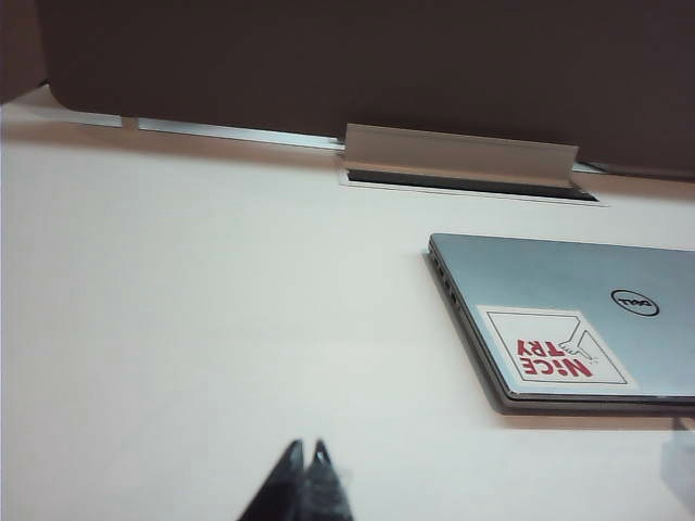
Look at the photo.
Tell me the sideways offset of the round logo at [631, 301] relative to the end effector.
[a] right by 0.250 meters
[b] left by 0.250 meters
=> [a] right by 0.250 meters
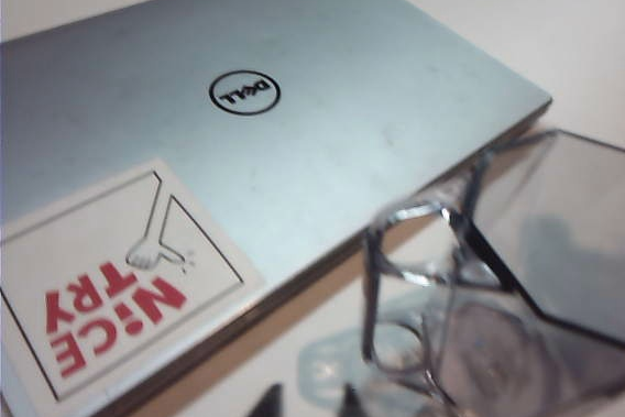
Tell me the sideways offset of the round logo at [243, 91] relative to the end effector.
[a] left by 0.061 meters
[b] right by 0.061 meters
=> [a] left by 0.061 meters
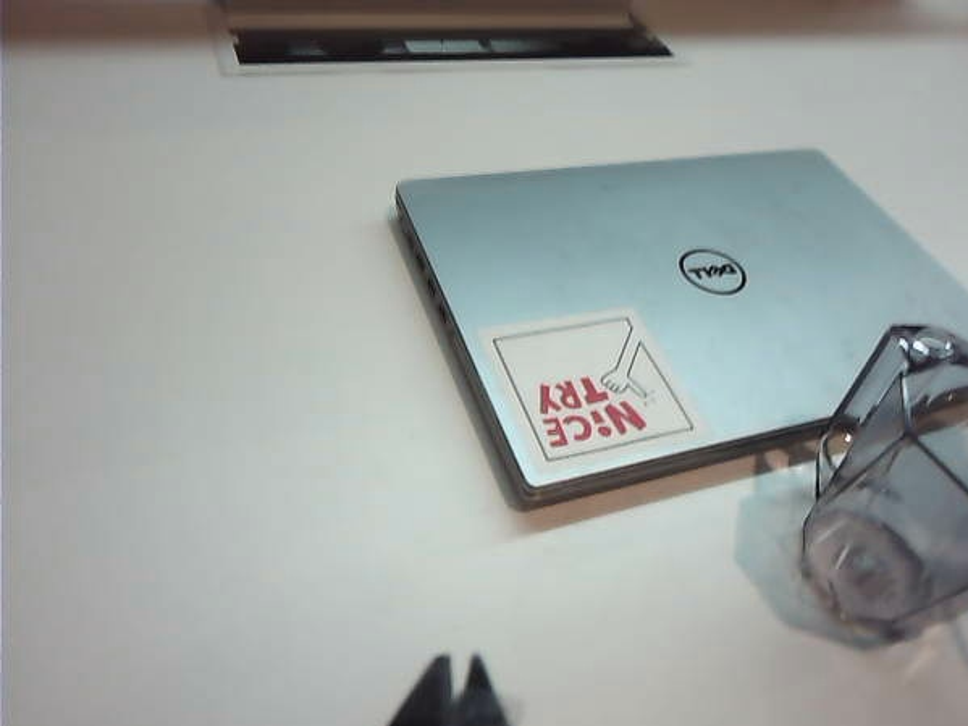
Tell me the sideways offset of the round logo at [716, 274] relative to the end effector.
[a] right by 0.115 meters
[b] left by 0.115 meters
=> [a] right by 0.115 meters
